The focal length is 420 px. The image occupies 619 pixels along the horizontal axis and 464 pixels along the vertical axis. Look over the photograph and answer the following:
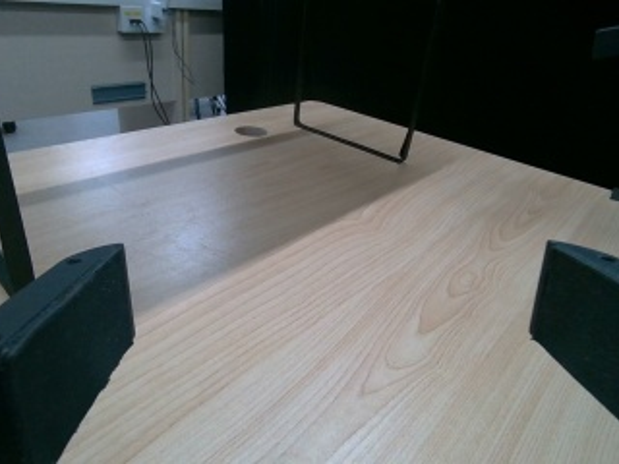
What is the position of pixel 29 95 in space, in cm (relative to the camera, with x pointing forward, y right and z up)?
(143.4, -99.4, 48.5)

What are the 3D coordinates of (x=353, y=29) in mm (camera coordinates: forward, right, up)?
(1204, 123, 576)

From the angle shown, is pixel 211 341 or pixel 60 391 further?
pixel 211 341

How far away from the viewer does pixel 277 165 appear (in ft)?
1.993

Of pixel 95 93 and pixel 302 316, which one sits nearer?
pixel 302 316

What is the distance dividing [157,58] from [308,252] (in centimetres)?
160.7

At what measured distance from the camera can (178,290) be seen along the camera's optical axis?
336mm

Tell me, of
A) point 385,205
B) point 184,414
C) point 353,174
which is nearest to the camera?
point 184,414

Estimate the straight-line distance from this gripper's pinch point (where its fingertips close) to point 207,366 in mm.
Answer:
192

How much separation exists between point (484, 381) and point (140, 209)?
36.2cm

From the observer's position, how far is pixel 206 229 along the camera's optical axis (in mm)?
427

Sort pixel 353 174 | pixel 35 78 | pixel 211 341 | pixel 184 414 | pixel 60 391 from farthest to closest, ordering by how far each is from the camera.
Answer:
pixel 35 78 > pixel 353 174 > pixel 211 341 > pixel 184 414 > pixel 60 391

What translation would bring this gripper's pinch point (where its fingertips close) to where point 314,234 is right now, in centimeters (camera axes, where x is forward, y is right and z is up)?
(32.9, 0.1, 0.5)

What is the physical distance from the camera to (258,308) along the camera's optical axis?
0.329 metres

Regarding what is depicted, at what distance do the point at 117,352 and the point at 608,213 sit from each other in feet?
2.200

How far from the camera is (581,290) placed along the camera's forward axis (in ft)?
0.292

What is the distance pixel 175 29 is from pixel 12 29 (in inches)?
23.20

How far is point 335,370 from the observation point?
0.932 ft

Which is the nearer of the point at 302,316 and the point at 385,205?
the point at 302,316

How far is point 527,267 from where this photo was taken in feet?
1.429

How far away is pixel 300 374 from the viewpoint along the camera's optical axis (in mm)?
278

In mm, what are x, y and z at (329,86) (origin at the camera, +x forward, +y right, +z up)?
(1299, 61, 449)

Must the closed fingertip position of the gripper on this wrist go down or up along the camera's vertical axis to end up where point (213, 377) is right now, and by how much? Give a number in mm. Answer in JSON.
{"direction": "down", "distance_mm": 86}

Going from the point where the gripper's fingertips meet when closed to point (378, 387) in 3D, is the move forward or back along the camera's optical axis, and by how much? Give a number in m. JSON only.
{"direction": "forward", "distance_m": 0.162}

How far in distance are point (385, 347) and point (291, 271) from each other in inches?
4.37

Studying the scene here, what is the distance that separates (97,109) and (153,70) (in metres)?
0.282

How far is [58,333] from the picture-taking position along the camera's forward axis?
0.063m
